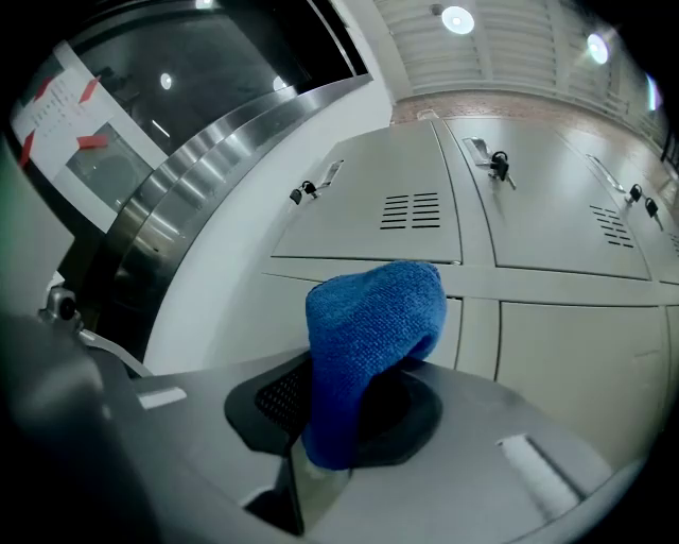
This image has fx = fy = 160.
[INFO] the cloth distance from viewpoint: 65 millimetres
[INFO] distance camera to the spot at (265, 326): 182 millimetres
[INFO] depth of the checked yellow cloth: not in view
